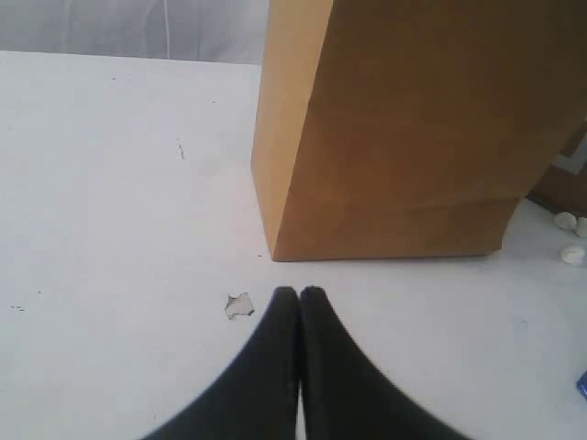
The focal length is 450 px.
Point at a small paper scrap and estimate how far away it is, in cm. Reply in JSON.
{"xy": [237, 306], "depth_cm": 32.4}
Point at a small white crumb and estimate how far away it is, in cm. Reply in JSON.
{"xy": [573, 254], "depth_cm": 44.0}
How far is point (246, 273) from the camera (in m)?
0.351
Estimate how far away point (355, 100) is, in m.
0.274
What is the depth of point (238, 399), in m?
0.069
